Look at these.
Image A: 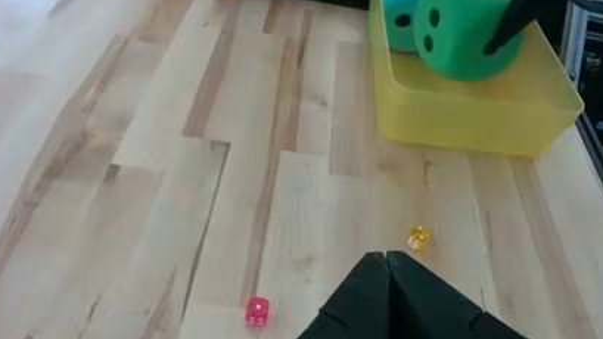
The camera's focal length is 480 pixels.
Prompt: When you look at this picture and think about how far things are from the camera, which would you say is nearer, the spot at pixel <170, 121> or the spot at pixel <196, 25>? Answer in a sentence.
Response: The closer one is the spot at pixel <170, 121>.

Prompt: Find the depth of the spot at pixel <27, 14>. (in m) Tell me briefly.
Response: Around 0.521 metres.

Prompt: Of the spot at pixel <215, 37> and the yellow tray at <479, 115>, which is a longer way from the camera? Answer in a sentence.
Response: The spot at pixel <215, 37> is the farther one.

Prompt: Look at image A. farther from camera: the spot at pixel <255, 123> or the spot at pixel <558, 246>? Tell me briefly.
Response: The spot at pixel <255, 123>, I'd say.

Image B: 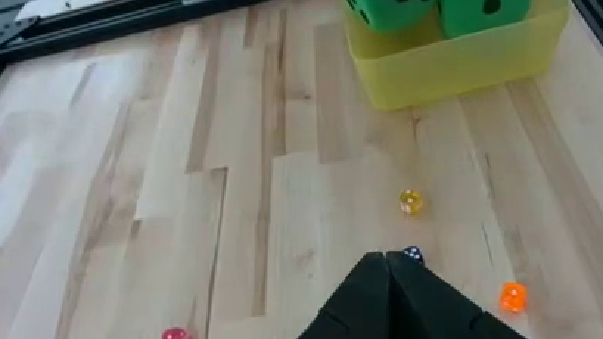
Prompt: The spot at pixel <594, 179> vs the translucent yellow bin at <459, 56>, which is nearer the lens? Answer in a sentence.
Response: That would be the spot at pixel <594, 179>.

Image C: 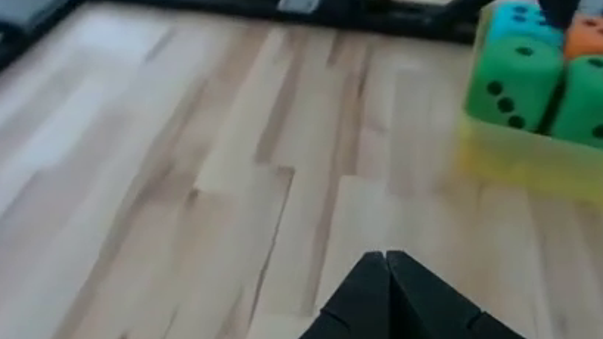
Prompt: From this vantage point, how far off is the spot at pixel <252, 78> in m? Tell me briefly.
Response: About 0.575 metres.

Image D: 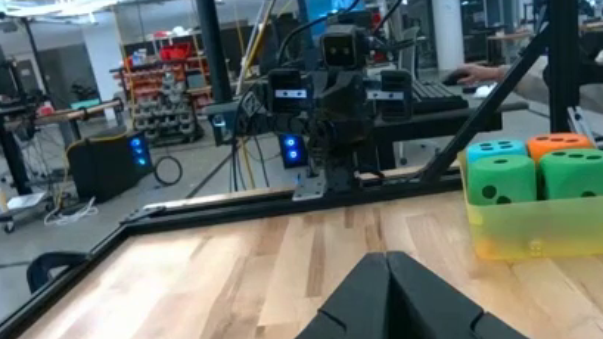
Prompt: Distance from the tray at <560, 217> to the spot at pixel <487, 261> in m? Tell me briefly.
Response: ~0.090 metres

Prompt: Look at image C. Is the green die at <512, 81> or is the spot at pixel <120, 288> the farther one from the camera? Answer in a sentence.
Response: I think the green die at <512, 81>.

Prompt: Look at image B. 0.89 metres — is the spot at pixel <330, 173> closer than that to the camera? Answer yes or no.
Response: yes

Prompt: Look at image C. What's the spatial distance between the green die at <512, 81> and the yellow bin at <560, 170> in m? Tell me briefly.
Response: About 0.100 metres apart.

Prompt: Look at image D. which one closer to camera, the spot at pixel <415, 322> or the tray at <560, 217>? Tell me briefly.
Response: Looks like the spot at pixel <415, 322>.

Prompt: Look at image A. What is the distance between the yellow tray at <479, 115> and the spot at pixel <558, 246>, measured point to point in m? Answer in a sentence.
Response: I'd say 0.132 metres.

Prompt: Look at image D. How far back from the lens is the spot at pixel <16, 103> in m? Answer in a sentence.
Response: I'd say 4.601 metres.

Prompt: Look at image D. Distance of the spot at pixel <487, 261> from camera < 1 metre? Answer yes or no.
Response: yes

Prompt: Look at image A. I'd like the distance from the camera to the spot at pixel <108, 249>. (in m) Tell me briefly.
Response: Roughly 0.341 metres.

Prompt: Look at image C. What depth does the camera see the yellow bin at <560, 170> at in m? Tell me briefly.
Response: About 0.413 metres from the camera.

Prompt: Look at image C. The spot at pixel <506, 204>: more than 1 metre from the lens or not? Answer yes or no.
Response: no

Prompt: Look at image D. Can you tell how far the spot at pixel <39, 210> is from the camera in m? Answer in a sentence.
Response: That's 4.726 metres.

